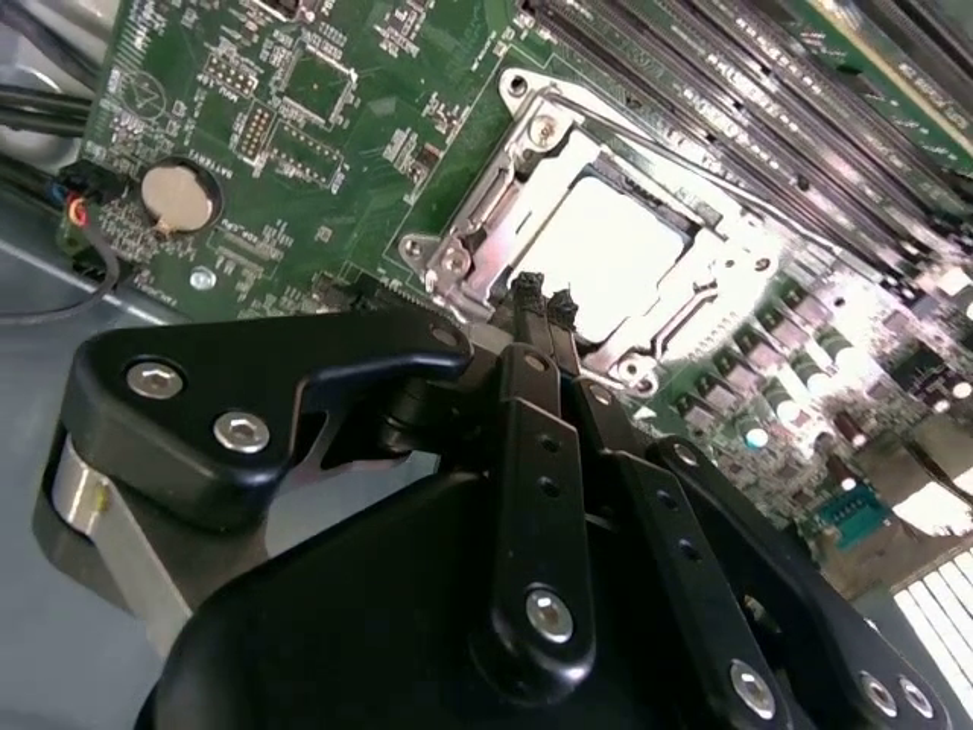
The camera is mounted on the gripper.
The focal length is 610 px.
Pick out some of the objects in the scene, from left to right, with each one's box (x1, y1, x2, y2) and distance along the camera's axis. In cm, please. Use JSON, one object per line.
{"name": "black cable", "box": [0, 0, 99, 90], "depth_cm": 17.1}
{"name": "black cable", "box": [0, 84, 91, 119], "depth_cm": 17.6}
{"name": "black cable", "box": [0, 222, 120, 327], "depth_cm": 16.6}
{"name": "black cable", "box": [0, 106, 85, 137], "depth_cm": 17.7}
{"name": "green motherboard", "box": [82, 0, 973, 525], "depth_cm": 17.3}
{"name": "black RAM slot", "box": [588, 0, 906, 243], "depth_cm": 15.2}
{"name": "black RAM slot", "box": [657, 0, 929, 219], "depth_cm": 16.7}
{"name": "black cable", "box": [903, 440, 973, 509], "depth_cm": 21.7}

